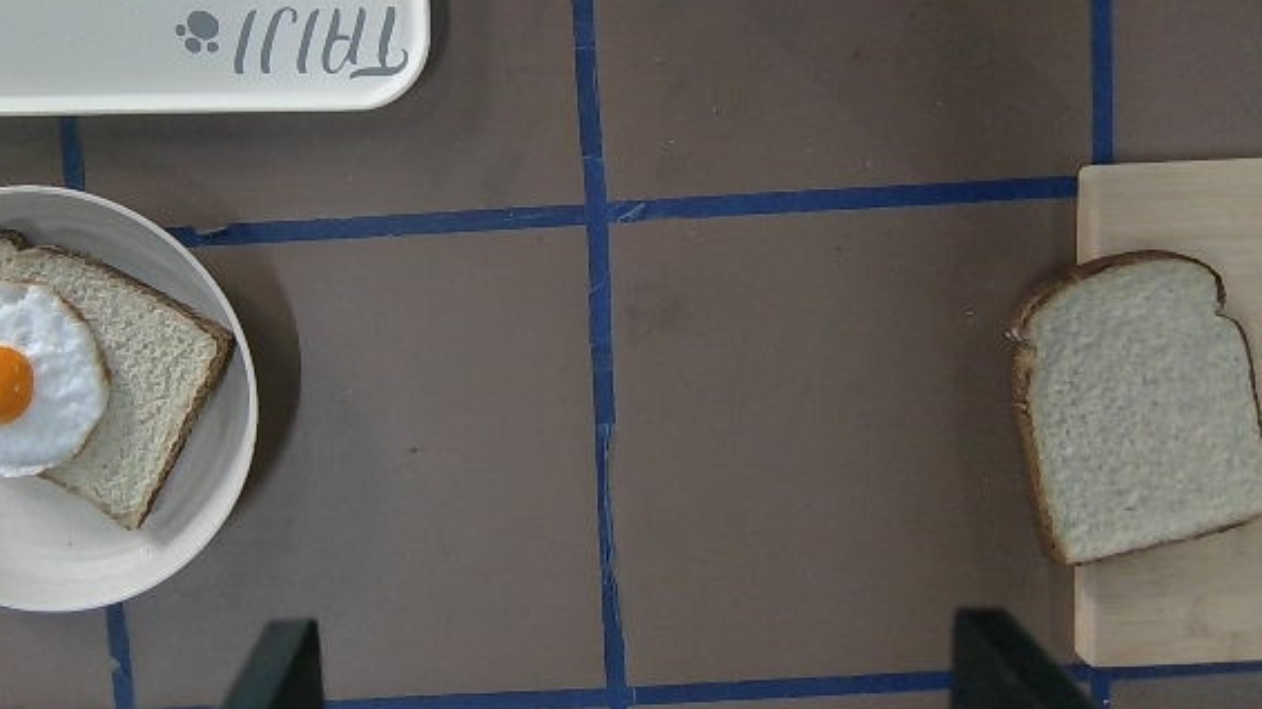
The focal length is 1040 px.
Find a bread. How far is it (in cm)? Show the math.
Pixel: (1136, 397)
Edges: (1106, 260), (1166, 541)
Apparent size = √((1166 - 1106)² + (541 - 260)²) = 287 px
Physical size ≈ 13.4 cm
Distance = focal length · physical size / apparent size = 1040 · 13.4 / 287 = 48.6 cm
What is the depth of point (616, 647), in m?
0.508
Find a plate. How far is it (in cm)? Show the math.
Pixel: (16, 542)
Edges: (45, 188), (45, 609)
Apparent size = 609 - 188 = 421 px
Physical size ≈ 19.8 cm
Distance = focal length · physical size / apparent size = 1040 · 19.8 / 421 = 48.9 cm
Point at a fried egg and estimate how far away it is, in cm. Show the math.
Pixel: (5, 375)
Edges: (5, 282), (5, 476)
Apparent size = 476 - 282 = 194 px
Physical size ≈ 8.9 cm
Distance = focal length · physical size / apparent size = 1040 · 8.9 / 194 = 47.7 cm
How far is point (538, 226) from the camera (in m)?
0.488
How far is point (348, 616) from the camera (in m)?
0.508
